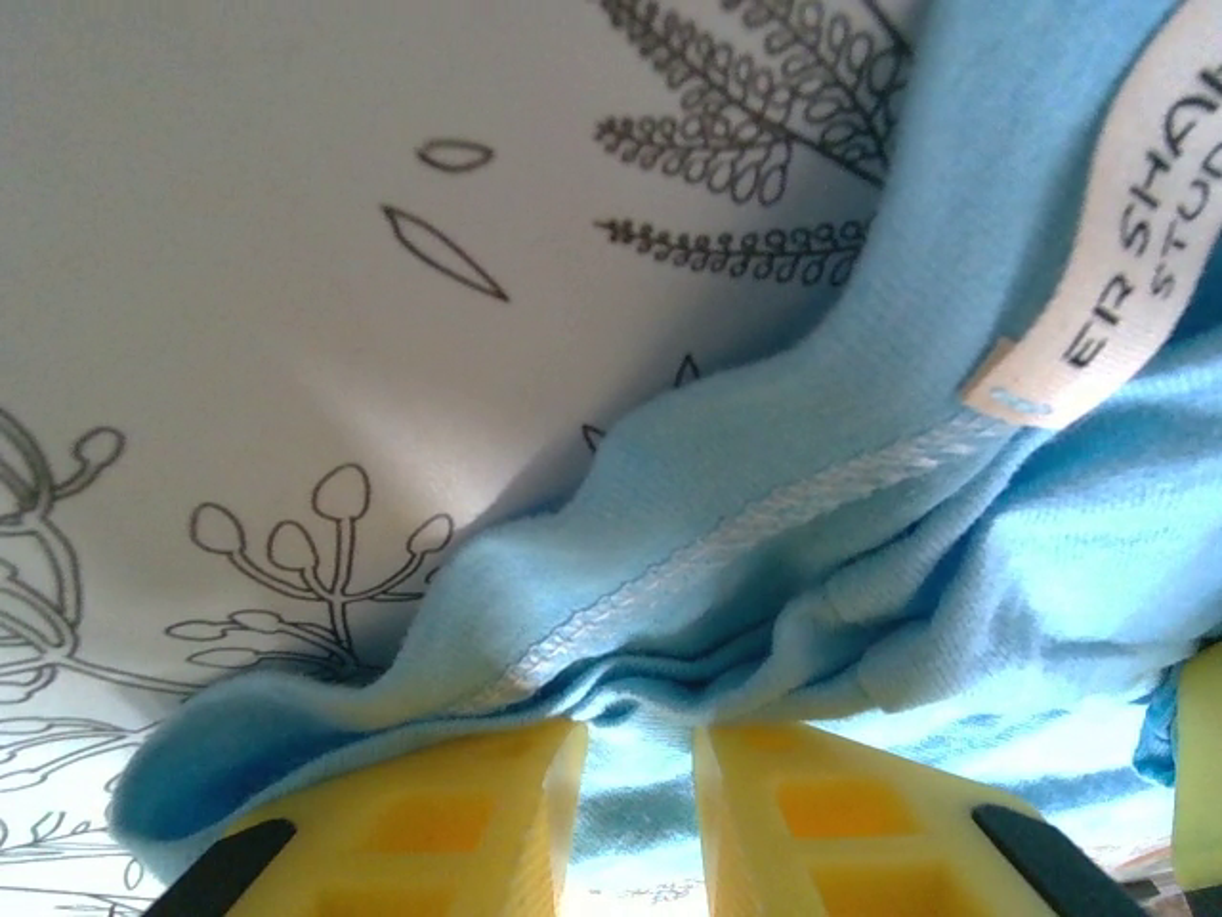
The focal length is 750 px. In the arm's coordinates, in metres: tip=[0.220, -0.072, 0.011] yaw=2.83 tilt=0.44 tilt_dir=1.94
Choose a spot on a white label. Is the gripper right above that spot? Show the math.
White label: at (1127, 249)
Going straight down, the gripper lands at: (631, 732)
Offset right in the image: about 0.032 m
Offset up in the image: about 0.065 m
Image right, in the arm's axes = (cos(yaw), sin(yaw)) = (cos(2.83), sin(2.83)) = (-0.952, 0.307)
Image up, in the arm's axes = (-sin(yaw), cos(yaw)) = (-0.307, -0.952)
Move = offset right * image right + offset up * image up = 0.032 * (-0.952, 0.307) + 0.065 * (-0.307, -0.952) = (-0.050, -0.052) m
New position = tip + move = (0.220, -0.072) + (-0.050, -0.052) = (0.170, -0.124) m
Length of the move = sqrt((-0.050)^2 + (-0.052)^2) = 0.072 m
Lined up (within 0.02 m)? 0.072 >= 0.02, so no
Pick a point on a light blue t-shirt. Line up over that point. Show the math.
Light blue t-shirt: at (993, 574)
Going straight down, the gripper lands at: (631, 732)
Offset right in the image: about 0.036 m
Offset up in the image: about 0.027 m
Image right, in the arm's axes = (cos(yaw), sin(yaw)) = (cos(2.83), sin(2.83)) = (-0.952, 0.307)
Image up, in the arm's axes = (-sin(yaw), cos(yaw)) = (-0.307, -0.952)
Move = offset right * image right + offset up * image up = 0.036 * (-0.952, 0.307) + 0.027 * (-0.307, -0.952) = (-0.043, -0.015) m
New position = tip + move = (0.220, -0.072) + (-0.043, -0.015) = (0.177, -0.087) m
Length of the move = sqrt((-0.043)^2 + (-0.015)^2) = 0.046 m
Lined up before moving (within 0.02 m)? 0.046 >= 0.02, so no
